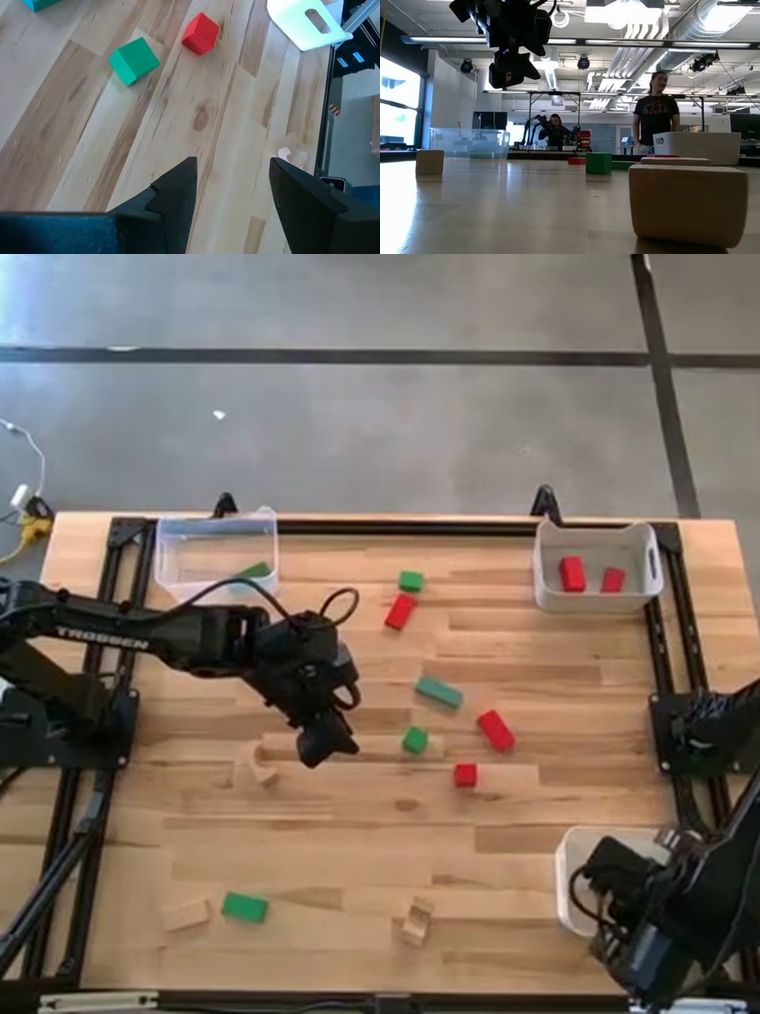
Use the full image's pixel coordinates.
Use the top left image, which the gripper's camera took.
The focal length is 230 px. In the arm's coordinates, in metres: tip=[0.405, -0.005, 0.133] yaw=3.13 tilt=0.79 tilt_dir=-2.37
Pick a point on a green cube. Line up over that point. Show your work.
Green cube: at (134, 60)
Going straight down, the gripper lands at: (140, 169)
Gap right in the image ≈ -0.021 m
Gap up in the image ≈ 0.099 m
Image right, in the arm's axes = (cos(yaw), sin(yaw)) = (cos(3.13), sin(3.13)) = (-1.000, 0.012)
Image up, in the arm's axes = (-sin(yaw), cos(yaw)) = (-0.012, -1.000)
Move = gap right · image right + gap up · image up = -0.021 · (-1.000, 0.012) + 0.099 · (-0.012, -1.000) = (0.020, -0.099) m
Target = tip + move = (0.405, -0.005) + (0.020, -0.099) = (0.425, -0.104) m
Distance to move = √(0.020² + (-0.099)²) = 0.101 m
Lined up before the move (within 0.02 m)? 0.101 ≥ 0.02, so no
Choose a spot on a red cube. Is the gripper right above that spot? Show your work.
Red cube: at (200, 33)
Going straight down, the gripper lands at: (140, 169)
Gap right in the image ≈ 0.048 m
Gap up in the image ≈ 0.151 m
Image right, in the arm's axes = (cos(yaw), sin(yaw)) = (cos(3.13), sin(3.13)) = (-1.000, 0.012)
Image up, in the arm's axes = (-sin(yaw), cos(yaw)) = (-0.012, -1.000)
Move = gap right · image right + gap up · image up = 0.048 · (-1.000, 0.012) + 0.151 · (-0.012, -1.000) = (-0.050, -0.150) m
Target = tip + move = (0.405, -0.005) + (-0.050, -0.150) = (0.355, -0.155) m
Distance to move = √((-0.050)² + (-0.150)²) = 0.158 m
Lined up (within 0.02 m)? 0.158 ≥ 0.02, so no
